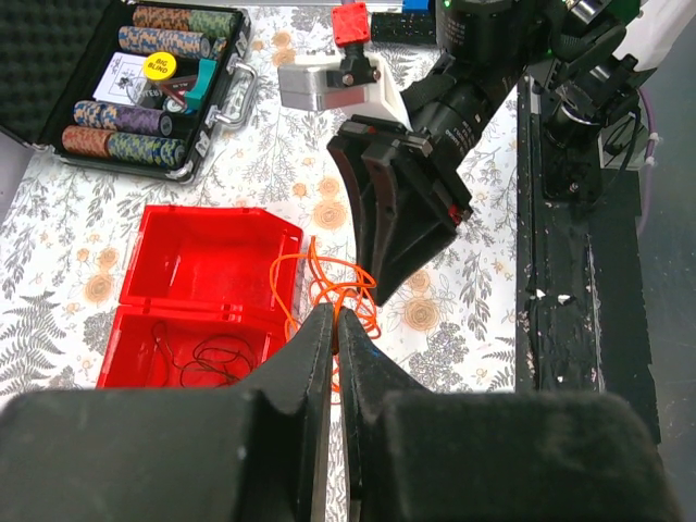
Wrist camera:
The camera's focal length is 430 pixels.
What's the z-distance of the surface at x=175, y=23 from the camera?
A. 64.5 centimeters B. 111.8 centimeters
A.
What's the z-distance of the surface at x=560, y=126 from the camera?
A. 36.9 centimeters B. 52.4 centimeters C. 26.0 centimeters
B.
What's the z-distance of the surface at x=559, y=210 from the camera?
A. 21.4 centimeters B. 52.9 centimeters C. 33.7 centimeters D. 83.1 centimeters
B.
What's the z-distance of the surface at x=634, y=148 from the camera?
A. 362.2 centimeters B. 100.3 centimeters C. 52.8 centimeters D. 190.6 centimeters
C.
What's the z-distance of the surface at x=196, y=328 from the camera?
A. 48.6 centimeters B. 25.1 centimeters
A.
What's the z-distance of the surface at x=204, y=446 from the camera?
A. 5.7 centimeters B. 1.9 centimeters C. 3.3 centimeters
C.
